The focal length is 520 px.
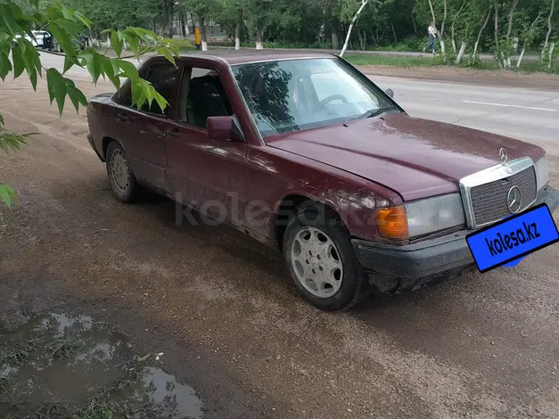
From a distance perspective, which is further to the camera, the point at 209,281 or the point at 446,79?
the point at 446,79

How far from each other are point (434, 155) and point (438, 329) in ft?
3.81

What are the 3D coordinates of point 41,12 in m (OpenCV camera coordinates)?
(-0.97, -0.80, 2.14)

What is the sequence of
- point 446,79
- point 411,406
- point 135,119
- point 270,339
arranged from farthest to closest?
point 446,79 → point 135,119 → point 270,339 → point 411,406

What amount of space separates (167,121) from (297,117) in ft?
4.37

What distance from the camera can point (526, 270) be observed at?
4230 millimetres

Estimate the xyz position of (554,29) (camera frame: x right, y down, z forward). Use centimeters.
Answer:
(1123, -732, 2130)

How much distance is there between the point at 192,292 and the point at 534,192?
2628mm

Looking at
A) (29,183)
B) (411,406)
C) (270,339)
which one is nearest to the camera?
(411,406)

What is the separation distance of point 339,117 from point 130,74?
2.47 meters

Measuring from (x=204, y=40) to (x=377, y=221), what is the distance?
38.8 m

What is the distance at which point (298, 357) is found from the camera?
10.6 feet

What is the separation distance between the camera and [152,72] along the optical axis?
5263 mm

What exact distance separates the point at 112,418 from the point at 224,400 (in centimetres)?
59

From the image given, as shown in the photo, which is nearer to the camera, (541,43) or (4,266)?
(4,266)

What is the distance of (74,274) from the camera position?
14.5ft

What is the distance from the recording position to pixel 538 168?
3.83 m

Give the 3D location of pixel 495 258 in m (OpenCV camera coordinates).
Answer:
(1.36, 0.31, 3.29)

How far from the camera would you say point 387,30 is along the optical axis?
146 ft

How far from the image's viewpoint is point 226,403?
2.85 metres

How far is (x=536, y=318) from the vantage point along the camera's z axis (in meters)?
3.54

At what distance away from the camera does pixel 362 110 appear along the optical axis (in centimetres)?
450

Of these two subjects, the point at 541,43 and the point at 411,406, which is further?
the point at 541,43
